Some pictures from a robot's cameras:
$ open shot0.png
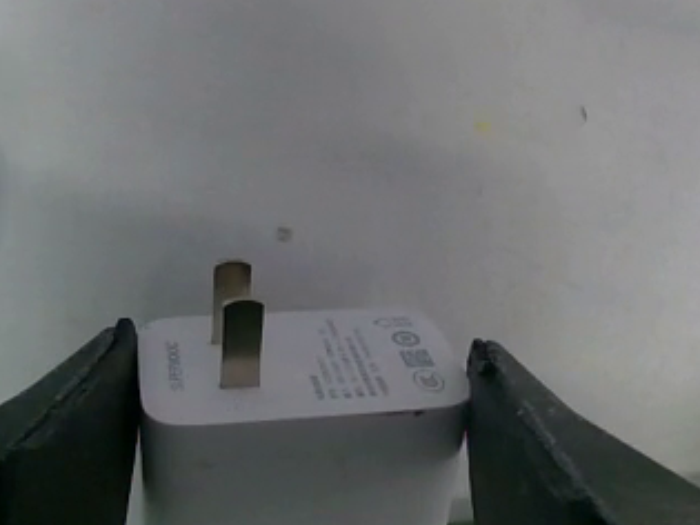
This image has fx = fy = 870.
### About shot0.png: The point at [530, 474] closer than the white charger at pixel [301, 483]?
yep

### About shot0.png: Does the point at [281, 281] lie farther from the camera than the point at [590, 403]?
nope

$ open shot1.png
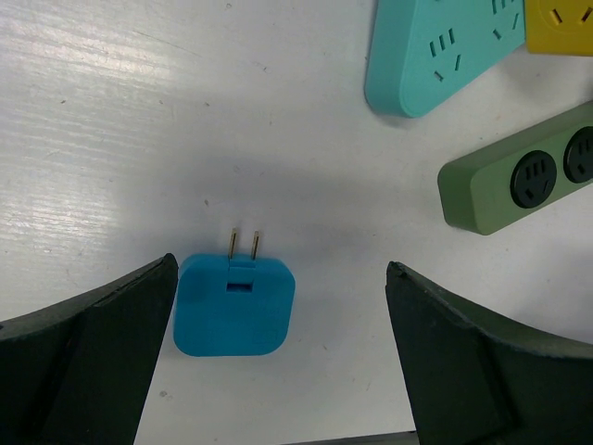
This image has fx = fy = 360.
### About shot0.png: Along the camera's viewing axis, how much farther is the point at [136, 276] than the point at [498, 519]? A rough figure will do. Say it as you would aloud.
forty-four millimetres

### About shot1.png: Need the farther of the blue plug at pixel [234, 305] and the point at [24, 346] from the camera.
the blue plug at pixel [234, 305]

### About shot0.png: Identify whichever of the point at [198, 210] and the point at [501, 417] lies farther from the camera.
the point at [198, 210]

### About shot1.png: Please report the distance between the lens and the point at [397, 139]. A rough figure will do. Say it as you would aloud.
two hundred twenty-four millimetres

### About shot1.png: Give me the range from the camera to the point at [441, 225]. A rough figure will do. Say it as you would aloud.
two hundred fifty millimetres

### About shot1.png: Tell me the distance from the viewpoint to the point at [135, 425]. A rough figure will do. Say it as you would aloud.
one hundred fourteen millimetres

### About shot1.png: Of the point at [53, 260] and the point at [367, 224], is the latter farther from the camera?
yep

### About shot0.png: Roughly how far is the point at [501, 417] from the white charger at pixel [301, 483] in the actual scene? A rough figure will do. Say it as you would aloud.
thirty-nine millimetres

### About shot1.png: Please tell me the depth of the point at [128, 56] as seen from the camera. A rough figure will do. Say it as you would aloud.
one hundred sixty-nine millimetres

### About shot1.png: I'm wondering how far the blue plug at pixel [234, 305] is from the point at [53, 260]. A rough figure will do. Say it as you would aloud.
ninety-four millimetres

